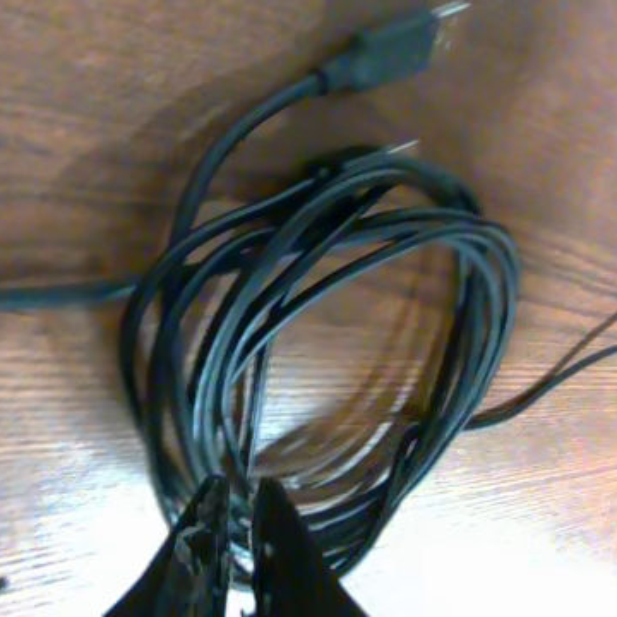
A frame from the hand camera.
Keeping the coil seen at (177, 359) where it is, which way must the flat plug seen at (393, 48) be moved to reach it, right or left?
left

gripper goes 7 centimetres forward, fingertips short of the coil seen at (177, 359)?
no

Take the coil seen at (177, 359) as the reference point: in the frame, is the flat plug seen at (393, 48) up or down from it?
up

